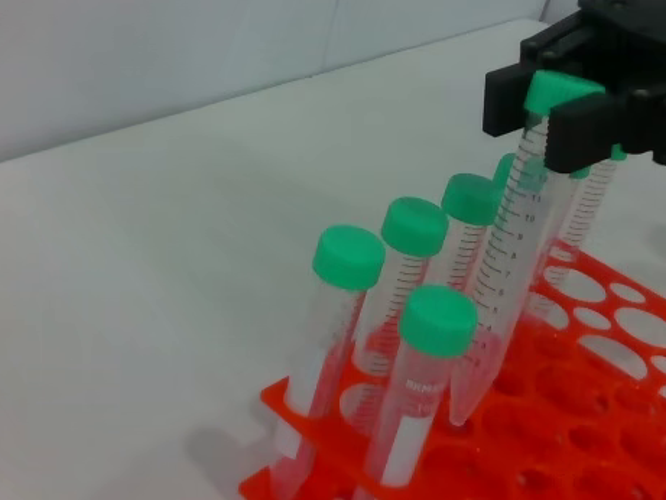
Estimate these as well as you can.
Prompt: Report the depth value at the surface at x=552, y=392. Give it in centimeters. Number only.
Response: 34.9

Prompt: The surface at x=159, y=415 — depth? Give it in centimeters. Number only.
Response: 34.4

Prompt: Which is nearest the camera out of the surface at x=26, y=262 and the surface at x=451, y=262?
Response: surface at x=451, y=262

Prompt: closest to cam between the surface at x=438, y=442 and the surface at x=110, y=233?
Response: surface at x=438, y=442

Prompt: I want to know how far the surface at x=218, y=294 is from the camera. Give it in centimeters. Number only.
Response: 41.9

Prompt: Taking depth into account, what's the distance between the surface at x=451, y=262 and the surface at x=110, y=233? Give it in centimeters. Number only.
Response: 19.2

